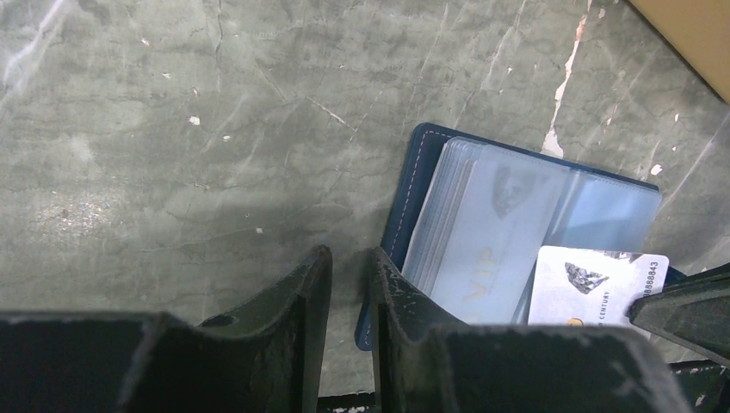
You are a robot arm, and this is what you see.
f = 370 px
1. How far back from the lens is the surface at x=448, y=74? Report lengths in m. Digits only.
0.147
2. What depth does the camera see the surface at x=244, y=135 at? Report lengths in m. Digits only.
0.129
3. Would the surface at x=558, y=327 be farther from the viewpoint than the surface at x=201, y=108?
no
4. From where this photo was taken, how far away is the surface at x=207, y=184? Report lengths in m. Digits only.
0.129
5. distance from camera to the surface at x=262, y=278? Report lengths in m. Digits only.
0.146
